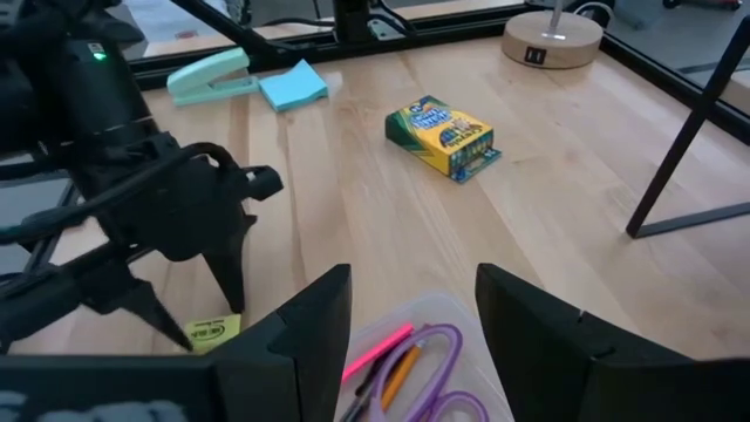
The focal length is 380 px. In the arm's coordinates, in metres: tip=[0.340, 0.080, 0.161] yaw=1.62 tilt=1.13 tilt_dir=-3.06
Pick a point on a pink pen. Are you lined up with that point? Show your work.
Pink pen: pixel (389, 344)
Where the gripper would land if it went straight down: below the picture
Gap right in the picture ≈ -0.015 m
Gap up in the picture ≈ 0.055 m
Picture right, in the arm's axes = (cos(yaw), sin(yaw)) = (cos(1.62), sin(1.62)) = (-0.049, 0.999)
Picture up, in the arm's axes = (-sin(yaw), cos(yaw)) = (-0.999, -0.049)
Move = gap right · picture right + gap up · picture up = -0.015 · (-0.049, 0.999) + 0.055 · (-0.999, -0.049) = (-0.054, -0.018) m
Target = tip + move = (0.340, 0.080) + (-0.054, -0.018) = (0.286, 0.062) m
Length of the move = √((-0.054)² + (-0.018)²) = 0.057 m
Lined up (within 0.02 m)? 0.057 ≥ 0.02, so no
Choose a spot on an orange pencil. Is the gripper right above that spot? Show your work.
Orange pencil: pixel (396, 380)
Where the gripper would land if it went straight down: below the picture
Gap right in the picture ≈ -0.011 m
Gap up in the picture ≈ 0.032 m
Picture right, in the arm's axes = (cos(yaw), sin(yaw)) = (cos(1.62), sin(1.62)) = (-0.049, 0.999)
Picture up, in the arm's axes = (-sin(yaw), cos(yaw)) = (-0.999, -0.049)
Move = gap right · picture right + gap up · picture up = -0.011 · (-0.049, 0.999) + 0.032 · (-0.999, -0.049) = (-0.031, -0.013) m
Target = tip + move = (0.340, 0.080) + (-0.031, -0.013) = (0.309, 0.067) m
Length of the move = √((-0.031)² + (-0.013)²) = 0.034 m
Lined up (within 0.02 m)? 0.034 ≥ 0.02, so no
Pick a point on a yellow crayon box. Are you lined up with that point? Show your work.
Yellow crayon box: pixel (434, 129)
Where the gripper would land if it went straight down: below the picture
Gap right in the picture ≈ 0.039 m
Gap up in the picture ≈ 0.283 m
Picture right, in the arm's axes = (cos(yaw), sin(yaw)) = (cos(1.62), sin(1.62)) = (-0.049, 0.999)
Picture up, in the arm's axes = (-sin(yaw), cos(yaw)) = (-0.999, -0.049)
Move = gap right · picture right + gap up · picture up = 0.039 · (-0.049, 0.999) + 0.283 · (-0.999, -0.049) = (-0.285, 0.025) m
Target = tip + move = (0.340, 0.080) + (-0.285, 0.025) = (0.055, 0.105) m
Length of the move = √((-0.285)² + 0.025²) = 0.286 m
Lined up (within 0.02 m)? 0.286 ≥ 0.02, so no
